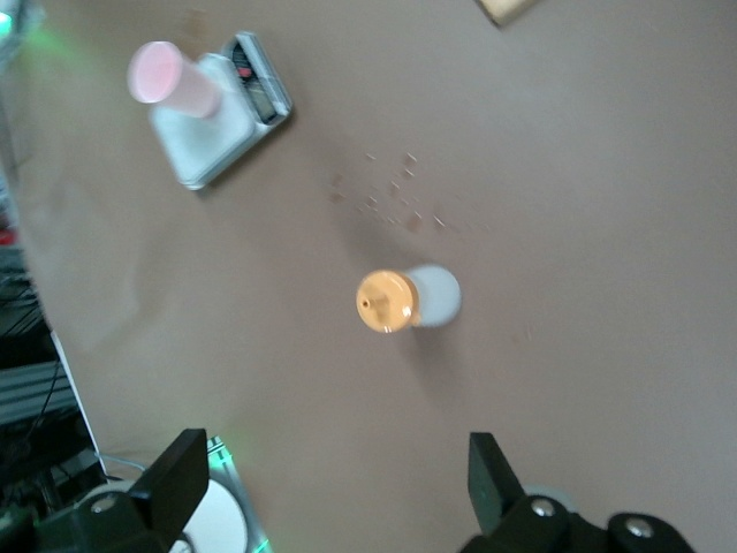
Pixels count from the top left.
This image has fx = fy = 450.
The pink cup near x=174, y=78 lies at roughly 536 mm from the camera.
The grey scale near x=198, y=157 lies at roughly 630 mm from the camera.
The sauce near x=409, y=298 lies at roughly 381 mm from the camera.
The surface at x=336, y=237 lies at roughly 586 mm from the camera.
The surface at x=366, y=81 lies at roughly 570 mm from the camera.
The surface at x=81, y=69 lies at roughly 783 mm from the camera.
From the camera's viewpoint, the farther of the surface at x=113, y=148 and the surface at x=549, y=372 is the surface at x=113, y=148.
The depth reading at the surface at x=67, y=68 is 797 mm.
